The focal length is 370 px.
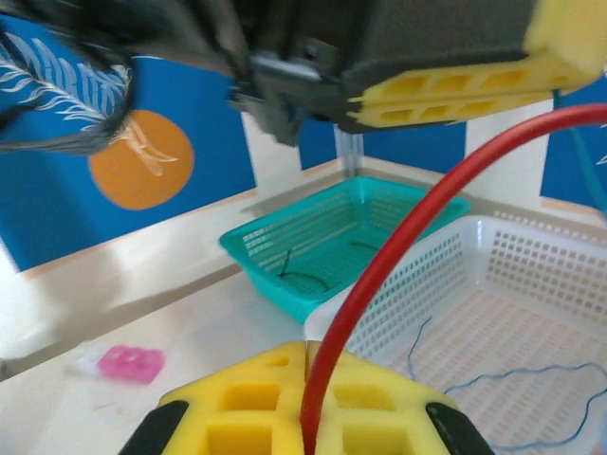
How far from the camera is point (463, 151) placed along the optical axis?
617 mm

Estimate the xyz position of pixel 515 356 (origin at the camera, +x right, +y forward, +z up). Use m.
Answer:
(0.255, 0.440, -0.154)

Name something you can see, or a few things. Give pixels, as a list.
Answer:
- red cable (409,238)

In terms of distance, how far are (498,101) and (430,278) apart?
1.470 feet

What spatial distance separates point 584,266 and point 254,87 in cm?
51.6

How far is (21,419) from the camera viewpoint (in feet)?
1.549

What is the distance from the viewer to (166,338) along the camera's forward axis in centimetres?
57.0

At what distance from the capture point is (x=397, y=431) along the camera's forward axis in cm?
5.9

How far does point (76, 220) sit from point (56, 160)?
9.5 cm

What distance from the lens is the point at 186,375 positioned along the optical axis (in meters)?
0.497

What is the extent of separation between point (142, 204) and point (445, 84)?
0.621 meters

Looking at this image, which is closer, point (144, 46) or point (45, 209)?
point (144, 46)

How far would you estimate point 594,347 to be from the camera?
1.425 feet

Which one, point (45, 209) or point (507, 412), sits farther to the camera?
point (45, 209)

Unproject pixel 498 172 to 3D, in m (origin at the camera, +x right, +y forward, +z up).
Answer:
(0.307, 0.578, 0.087)

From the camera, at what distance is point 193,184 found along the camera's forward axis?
0.668 metres

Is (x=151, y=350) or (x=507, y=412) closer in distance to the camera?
(x=507, y=412)

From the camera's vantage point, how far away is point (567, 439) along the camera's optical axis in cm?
34.2
